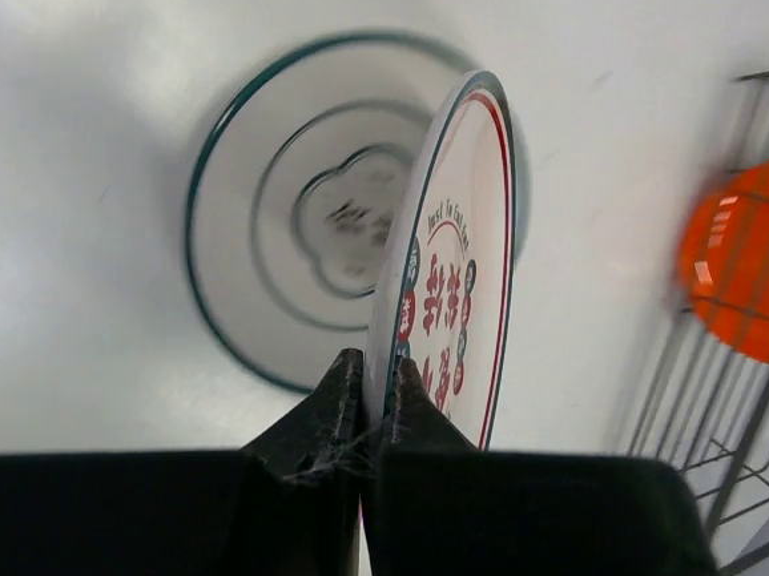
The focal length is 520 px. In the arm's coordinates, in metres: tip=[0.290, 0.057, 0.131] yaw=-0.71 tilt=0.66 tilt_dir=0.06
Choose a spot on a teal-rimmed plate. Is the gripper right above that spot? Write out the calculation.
Teal-rimmed plate: pixel (288, 222)
Spot straight below the gripper: (260, 241)
Offset right in the picture ≈ 0.013 m
Offset up in the picture ≈ 0.008 m
Picture right, in the arm's axes = (cos(yaw), sin(yaw)) = (cos(-0.71), sin(-0.71)) = (0.758, -0.652)
Picture up, in the arm's axes = (-sin(yaw), cos(yaw)) = (0.652, 0.758)
Move = offset right · picture right + offset up · picture up = 0.013 · (0.758, -0.652) + 0.008 · (0.652, 0.758) = (0.015, -0.002) m
Target = tip + move = (0.290, 0.057) + (0.015, -0.002) = (0.305, 0.055) m
Length of the move = √(0.015² + (-0.002)²) = 0.015 m
Lined up (within 0.02 m)? 0.015 < 0.02, so yes
